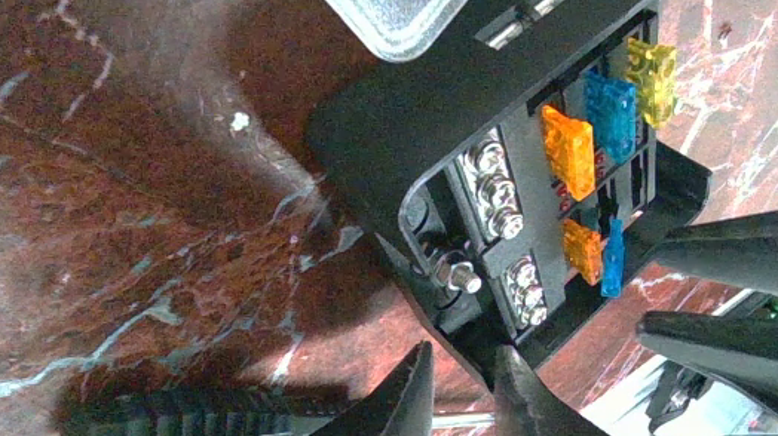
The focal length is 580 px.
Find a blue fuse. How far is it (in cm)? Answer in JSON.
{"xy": [609, 97], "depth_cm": 11.3}
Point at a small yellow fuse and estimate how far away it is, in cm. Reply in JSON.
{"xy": [570, 138], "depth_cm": 11.0}
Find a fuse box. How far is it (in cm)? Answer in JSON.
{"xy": [501, 160], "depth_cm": 10.8}
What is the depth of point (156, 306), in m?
0.109
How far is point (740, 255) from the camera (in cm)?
13.5
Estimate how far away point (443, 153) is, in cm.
9.1
